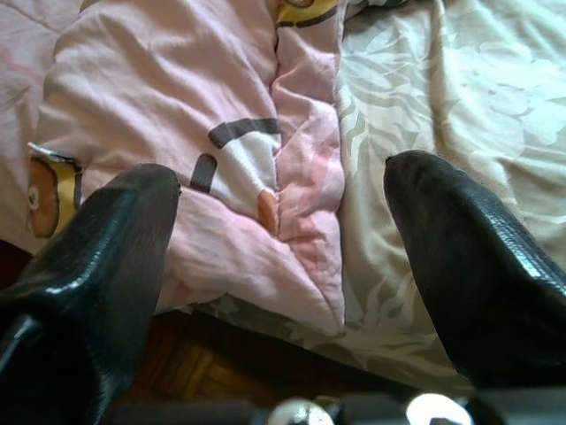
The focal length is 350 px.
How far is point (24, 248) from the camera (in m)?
0.322
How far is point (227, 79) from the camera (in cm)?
21.2
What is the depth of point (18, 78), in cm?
28.6
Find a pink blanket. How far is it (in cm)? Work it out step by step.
Location: (210, 88)
Edges: (32, 165), (340, 166)
Size in pixels = sqrt((340 - 32)^2 + (166 - 165)^2) = 308 px
True size: about 18.6 cm
Distance from the camera = focal length * true size / size in pixels = 350 * 18.6 / 308 = 21.1 cm
